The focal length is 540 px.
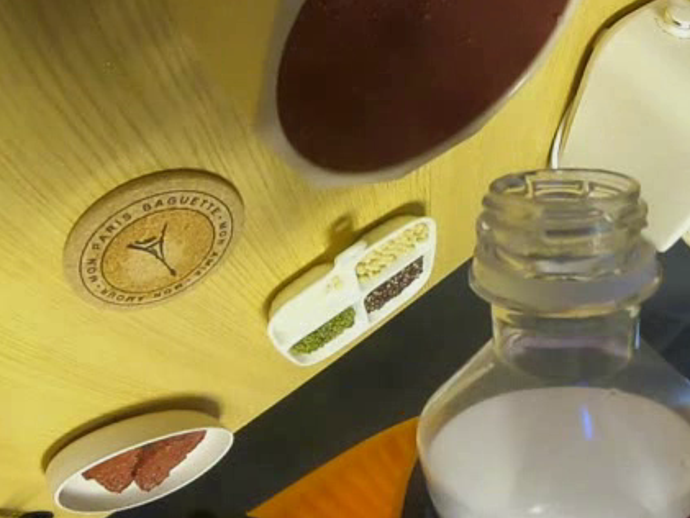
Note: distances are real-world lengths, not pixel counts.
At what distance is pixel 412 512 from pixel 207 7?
0.373 ft

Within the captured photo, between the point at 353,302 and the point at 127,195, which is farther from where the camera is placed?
the point at 353,302

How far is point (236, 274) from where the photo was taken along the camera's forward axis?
0.994 ft

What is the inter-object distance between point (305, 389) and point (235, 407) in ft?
0.702

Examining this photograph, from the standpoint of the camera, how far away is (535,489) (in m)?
0.082

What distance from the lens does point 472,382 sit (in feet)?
0.338

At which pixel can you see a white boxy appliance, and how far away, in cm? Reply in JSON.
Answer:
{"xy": [680, 113], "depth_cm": 30.6}

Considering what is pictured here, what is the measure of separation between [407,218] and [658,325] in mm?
441

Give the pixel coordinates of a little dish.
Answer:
(140, 463)

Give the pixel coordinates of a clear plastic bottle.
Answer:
(564, 395)

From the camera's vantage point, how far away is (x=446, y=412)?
10.5 cm

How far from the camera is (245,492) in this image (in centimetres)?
64.4

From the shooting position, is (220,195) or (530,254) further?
(220,195)

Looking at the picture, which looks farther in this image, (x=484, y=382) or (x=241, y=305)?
(x=241, y=305)

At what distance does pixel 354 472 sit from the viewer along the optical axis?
113mm

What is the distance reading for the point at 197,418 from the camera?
376 mm

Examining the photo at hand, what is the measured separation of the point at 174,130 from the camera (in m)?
0.190

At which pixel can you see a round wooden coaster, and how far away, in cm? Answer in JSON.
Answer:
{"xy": [154, 236], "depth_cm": 22.1}

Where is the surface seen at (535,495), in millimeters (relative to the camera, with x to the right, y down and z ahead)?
(28, 48, 82)

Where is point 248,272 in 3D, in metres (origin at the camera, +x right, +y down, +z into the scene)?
(-0.057, 0.010, 0.311)

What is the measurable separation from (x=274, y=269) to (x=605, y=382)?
0.850 feet
